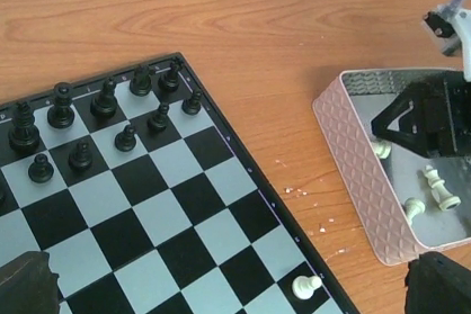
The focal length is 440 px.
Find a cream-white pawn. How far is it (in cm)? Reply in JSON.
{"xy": [446, 199], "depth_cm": 41.3}
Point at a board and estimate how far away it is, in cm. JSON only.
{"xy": [178, 252], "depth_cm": 29.8}
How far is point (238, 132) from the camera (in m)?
0.39
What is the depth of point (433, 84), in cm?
33.6
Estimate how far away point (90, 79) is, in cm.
34.5
